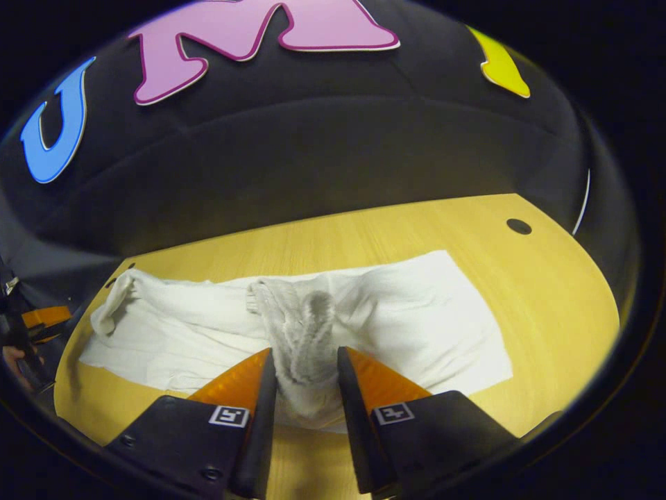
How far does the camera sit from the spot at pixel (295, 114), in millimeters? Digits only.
251
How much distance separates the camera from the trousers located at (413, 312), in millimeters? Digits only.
180
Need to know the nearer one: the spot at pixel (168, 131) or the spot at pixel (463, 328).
spot at pixel (463, 328)
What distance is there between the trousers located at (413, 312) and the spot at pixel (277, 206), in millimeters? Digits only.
302
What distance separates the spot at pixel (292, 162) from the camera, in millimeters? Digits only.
314
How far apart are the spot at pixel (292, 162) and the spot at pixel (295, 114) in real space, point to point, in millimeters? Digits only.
88
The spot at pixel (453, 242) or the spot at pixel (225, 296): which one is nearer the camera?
spot at pixel (225, 296)
